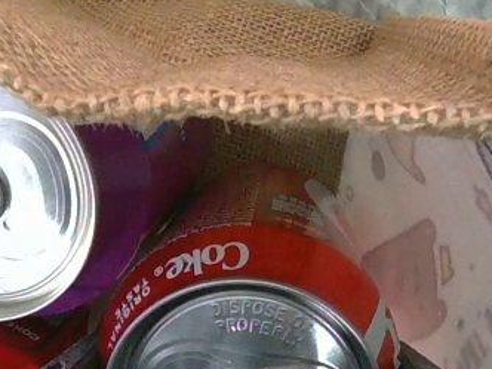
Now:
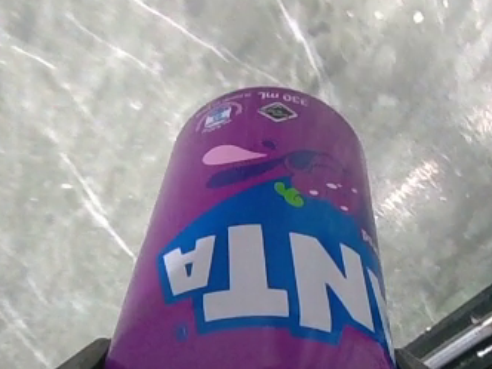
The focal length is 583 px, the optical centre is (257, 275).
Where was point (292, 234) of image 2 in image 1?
out of view
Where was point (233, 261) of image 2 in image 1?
out of view
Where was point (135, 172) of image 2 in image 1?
out of view
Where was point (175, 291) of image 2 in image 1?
out of view
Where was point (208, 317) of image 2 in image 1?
out of view
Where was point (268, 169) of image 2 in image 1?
out of view
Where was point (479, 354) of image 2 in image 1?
out of view
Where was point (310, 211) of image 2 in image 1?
out of view
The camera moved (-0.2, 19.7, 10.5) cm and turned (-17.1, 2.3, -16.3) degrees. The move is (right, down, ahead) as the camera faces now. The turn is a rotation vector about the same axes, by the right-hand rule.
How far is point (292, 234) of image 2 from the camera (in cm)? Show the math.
In image 1: out of view, so can't triangulate
Estimated depth ≈ 12.5 cm
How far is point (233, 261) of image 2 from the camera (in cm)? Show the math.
In image 1: out of view, so can't triangulate
Estimated depth ≈ 11.9 cm
